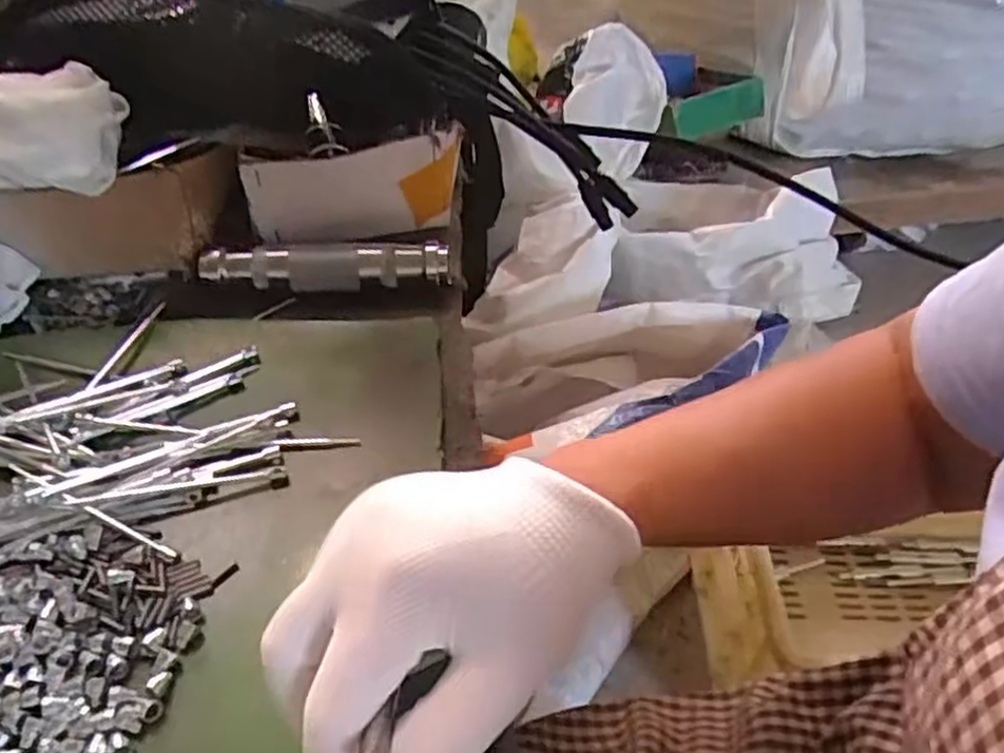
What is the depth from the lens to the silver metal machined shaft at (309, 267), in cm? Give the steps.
Edge pixels: (196, 272), (451, 264)
Physical size parallel to the image plane ≈ 14.8 cm
Apparent size = √((451 - 196)² + (272 - 264)²) = 255 px
Focal length ≈ 770 px
Distance from the camera = focal length · physical size / apparent size = 770 · 14.8 / 255 = 44.7 cm
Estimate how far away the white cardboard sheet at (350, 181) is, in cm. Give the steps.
Edge pixels: (248, 208), (457, 174)
Physical size parallel to the image plane ≈ 13.0 cm
Apparent size = √((457 - 248)² + (208 - 174)²) = 212 px
Distance from the camera = focal length · physical size / apparent size = 770 · 13.0 / 212 = 47.2 cm
